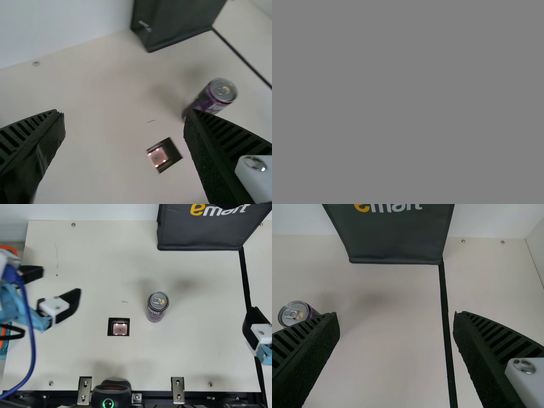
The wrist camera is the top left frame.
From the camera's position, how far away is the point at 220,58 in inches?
22.18

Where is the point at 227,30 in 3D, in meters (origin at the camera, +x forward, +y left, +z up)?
(0.635, -0.354, 0.268)

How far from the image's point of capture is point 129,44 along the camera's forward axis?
0.541 m

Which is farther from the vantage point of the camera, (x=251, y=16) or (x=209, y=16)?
(x=251, y=16)

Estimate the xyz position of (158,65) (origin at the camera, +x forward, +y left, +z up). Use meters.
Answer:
(0.516, -0.069, 0.105)

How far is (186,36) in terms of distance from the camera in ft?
1.880

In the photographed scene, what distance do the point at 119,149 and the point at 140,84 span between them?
19.1 centimetres

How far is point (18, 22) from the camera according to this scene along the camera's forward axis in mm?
374

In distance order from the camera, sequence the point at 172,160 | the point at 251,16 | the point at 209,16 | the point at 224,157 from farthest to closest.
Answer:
1. the point at 251,16
2. the point at 209,16
3. the point at 172,160
4. the point at 224,157

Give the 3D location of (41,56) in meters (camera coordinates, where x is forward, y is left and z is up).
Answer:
(0.475, 0.274, 0.126)

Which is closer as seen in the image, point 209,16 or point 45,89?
point 45,89

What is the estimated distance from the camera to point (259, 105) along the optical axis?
1.624 ft

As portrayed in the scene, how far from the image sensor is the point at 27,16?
1.227 feet

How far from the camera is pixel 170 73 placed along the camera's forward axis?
1.667 feet

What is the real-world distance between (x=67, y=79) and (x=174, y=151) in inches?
13.38

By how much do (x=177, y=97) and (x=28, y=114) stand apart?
15.38 inches

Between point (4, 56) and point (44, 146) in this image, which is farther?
point (4, 56)

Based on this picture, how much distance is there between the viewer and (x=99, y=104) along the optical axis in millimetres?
435

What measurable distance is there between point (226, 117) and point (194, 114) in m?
0.422

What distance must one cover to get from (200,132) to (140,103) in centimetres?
36.0

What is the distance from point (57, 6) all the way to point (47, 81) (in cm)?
18.7

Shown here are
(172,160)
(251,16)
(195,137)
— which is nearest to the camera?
(195,137)

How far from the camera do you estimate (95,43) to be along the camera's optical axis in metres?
0.525
